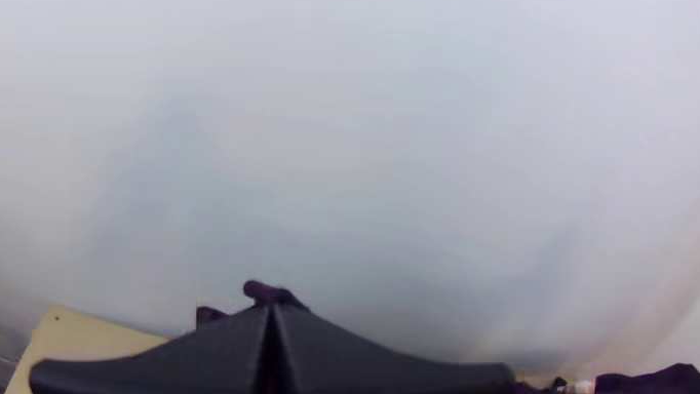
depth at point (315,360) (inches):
2
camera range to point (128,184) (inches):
13
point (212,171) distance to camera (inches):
14
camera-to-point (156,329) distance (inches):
18
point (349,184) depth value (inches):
15
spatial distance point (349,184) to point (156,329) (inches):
15
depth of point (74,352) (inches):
15
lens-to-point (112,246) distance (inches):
15
